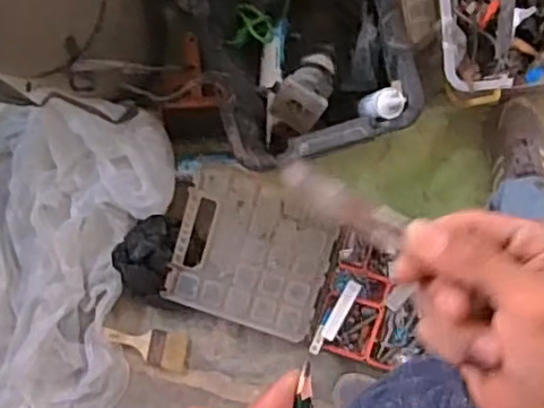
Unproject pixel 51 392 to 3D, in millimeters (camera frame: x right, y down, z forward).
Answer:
(-450, 390, 1410)

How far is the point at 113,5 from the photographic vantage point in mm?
1143

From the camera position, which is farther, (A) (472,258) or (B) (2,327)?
(B) (2,327)

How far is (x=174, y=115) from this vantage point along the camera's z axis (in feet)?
4.293

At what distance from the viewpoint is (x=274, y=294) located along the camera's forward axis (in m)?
1.324

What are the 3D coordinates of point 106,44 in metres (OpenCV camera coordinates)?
(-0.264, -0.254, 1.153)

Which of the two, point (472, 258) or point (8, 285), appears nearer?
point (472, 258)

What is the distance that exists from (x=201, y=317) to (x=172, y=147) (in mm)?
338

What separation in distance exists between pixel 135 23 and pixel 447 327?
3.274ft

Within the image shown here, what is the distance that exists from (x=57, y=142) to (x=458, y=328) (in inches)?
45.71

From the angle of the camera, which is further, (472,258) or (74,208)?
(74,208)

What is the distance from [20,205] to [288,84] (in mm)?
629

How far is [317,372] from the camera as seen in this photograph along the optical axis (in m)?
1.310

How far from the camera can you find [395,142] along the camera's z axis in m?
1.304

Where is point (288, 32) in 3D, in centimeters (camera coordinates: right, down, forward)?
(3.4, -31.3, 129.6)

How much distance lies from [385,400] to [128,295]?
3.179 feet

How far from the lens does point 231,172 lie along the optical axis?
1.332 meters

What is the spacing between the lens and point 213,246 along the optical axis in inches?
53.44

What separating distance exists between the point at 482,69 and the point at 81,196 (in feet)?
2.562

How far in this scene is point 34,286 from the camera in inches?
57.24

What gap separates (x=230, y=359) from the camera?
4.488 ft
